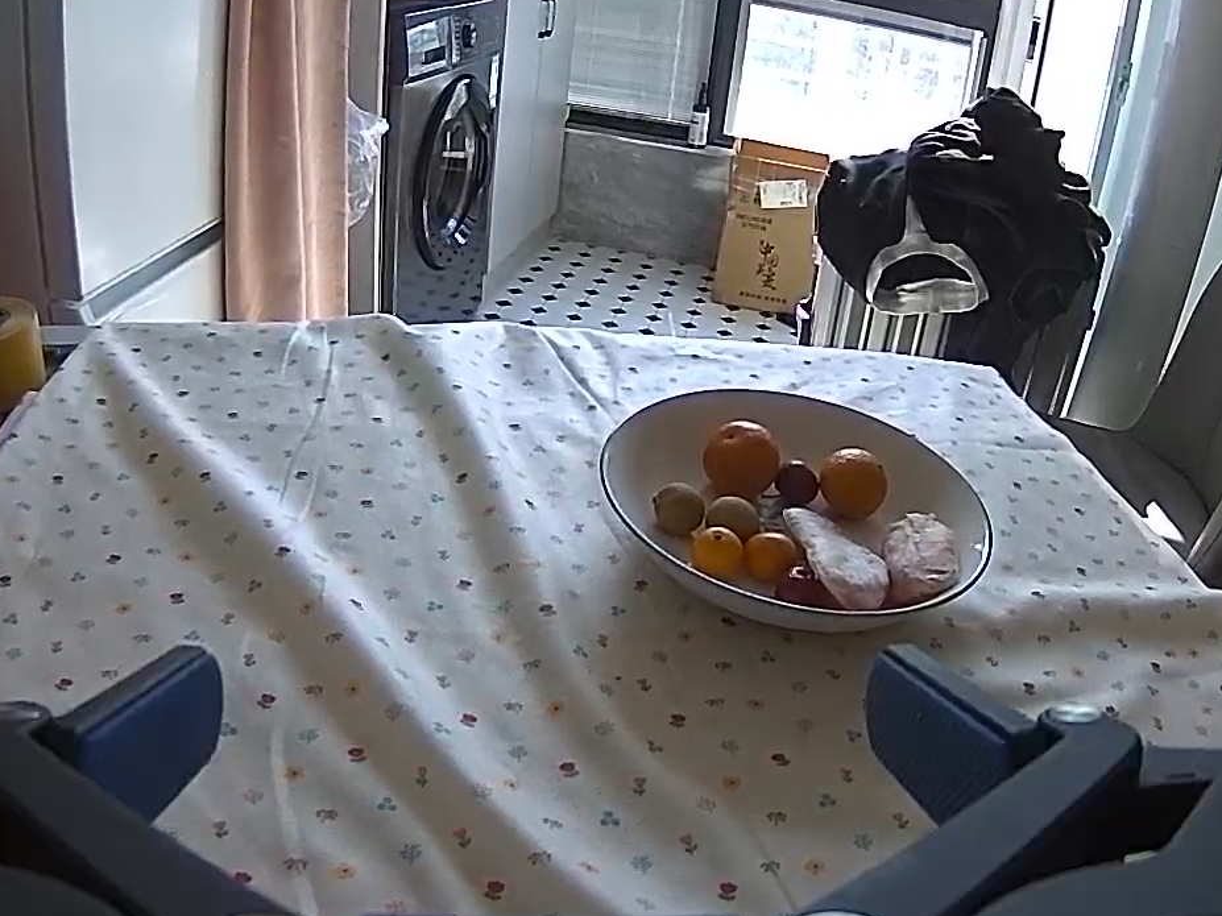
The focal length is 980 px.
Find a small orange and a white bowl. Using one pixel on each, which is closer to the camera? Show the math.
Small orange: pixel (716, 550), depth ~ 45.9 cm
White bowl: pixel (658, 442), depth ~ 53.3 cm
Depths: 45.9 < 53.3
Closer: small orange
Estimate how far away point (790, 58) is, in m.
2.82
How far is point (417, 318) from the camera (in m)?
2.10
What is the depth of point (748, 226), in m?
2.63
